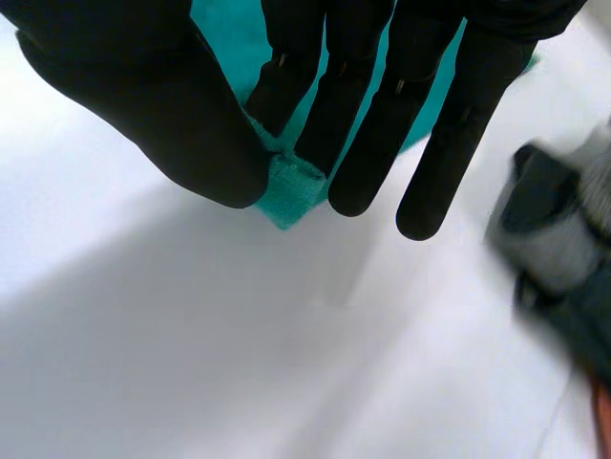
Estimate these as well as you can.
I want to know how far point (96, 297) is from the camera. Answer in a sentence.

The camera is separated from point (96, 297) by 16.7 centimeters.

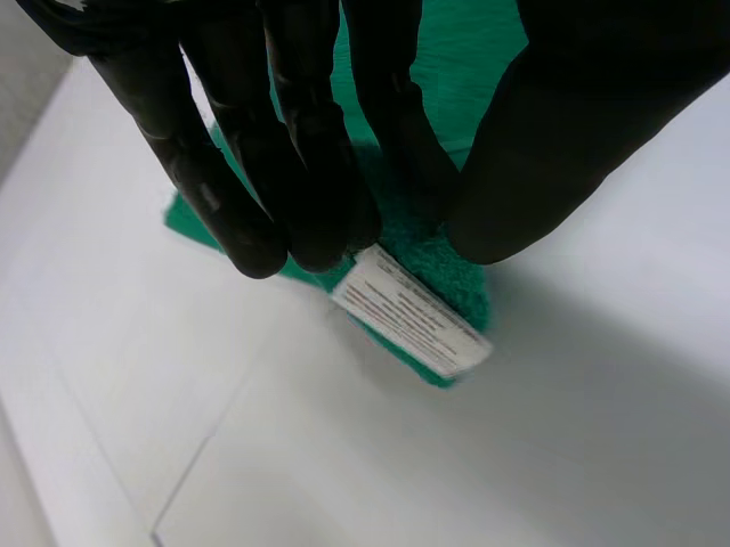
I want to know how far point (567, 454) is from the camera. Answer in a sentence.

The camera is separated from point (567, 454) by 16.2 centimeters.

